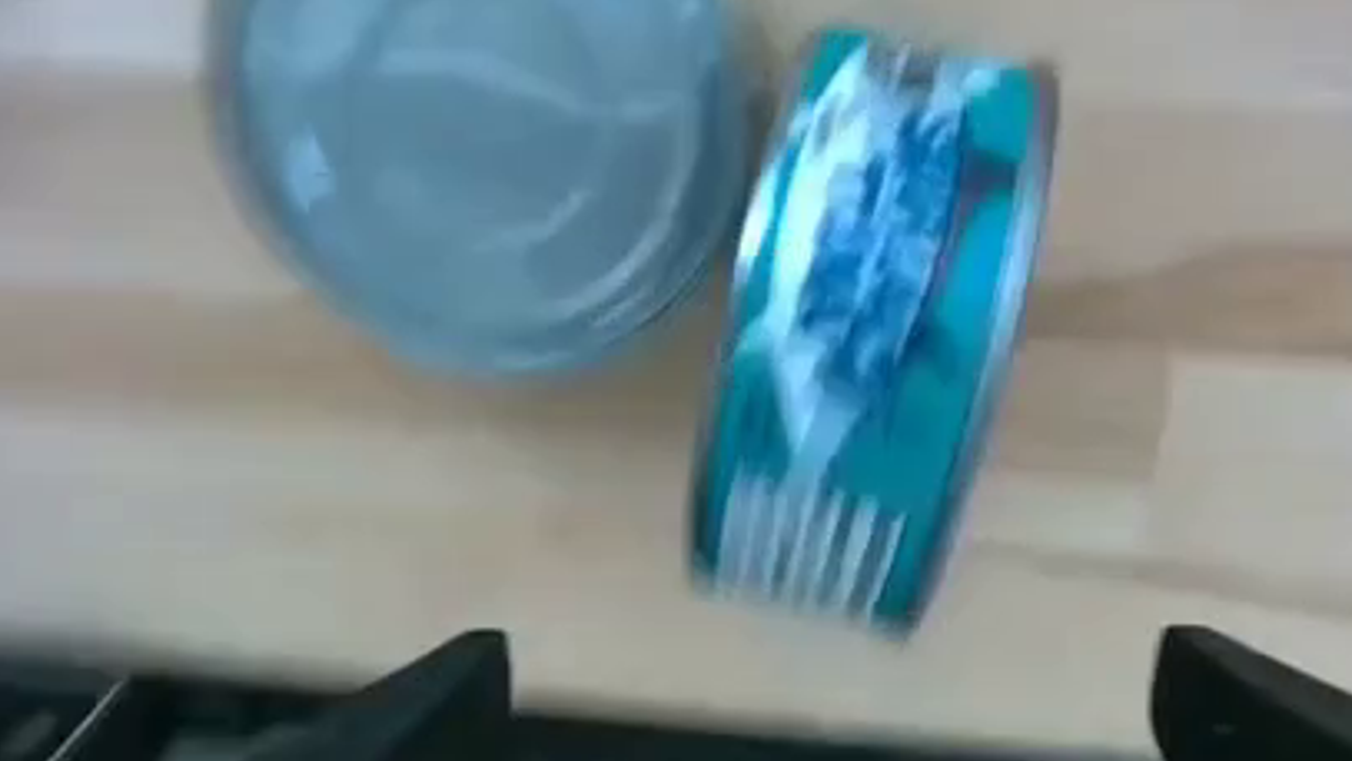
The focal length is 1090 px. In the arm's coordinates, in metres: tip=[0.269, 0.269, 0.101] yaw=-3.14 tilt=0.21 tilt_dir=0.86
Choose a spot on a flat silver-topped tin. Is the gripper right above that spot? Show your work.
Flat silver-topped tin: at (470, 127)
Going straight down, the gripper lands at: (872, 549)
Error right in the image ~ -0.066 m
Error up in the image ~ 0.038 m
Image right, in the arm's axes = (cos(yaw), sin(yaw)) = (cos(-3.14), sin(-3.14)) = (-1.000, -0.002)
Image up, in the arm's axes = (-sin(yaw), cos(yaw)) = (0.002, -1.000)
Move = error right * image right + error up * image up = -0.066 * (-1.000, -0.002) + 0.038 * (0.002, -1.000) = (0.066, -0.038) m
Target = tip + move = (0.269, 0.269) + (0.066, -0.038) = (0.335, 0.231) m
Distance to move = sqrt(0.066**2 + (-0.038)**2) = 0.076 m
Lined up (within 0.02 m)? 0.076 >= 0.02, so no
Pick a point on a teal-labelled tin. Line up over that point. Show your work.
Teal-labelled tin: at (868, 330)
Going straight down, the gripper lands at: (872, 549)
Error right in the image ~ -0.002 m
Error up in the image ~ 0.027 m
Image right, in the arm's axes = (cos(yaw), sin(yaw)) = (cos(-3.14), sin(-3.14)) = (-1.000, -0.002)
Image up, in the arm's axes = (-sin(yaw), cos(yaw)) = (0.002, -1.000)
Move = error right * image right + error up * image up = -0.002 * (-1.000, -0.002) + 0.027 * (0.002, -1.000) = (0.002, -0.027) m
Target = tip + move = (0.269, 0.269) + (0.002, -0.027) = (0.271, 0.242) m
Distance to move = sqrt(0.002**2 + (-0.027)**2) = 0.027 m
Already lined up (within 0.02 m)? 0.027 >= 0.02, so no
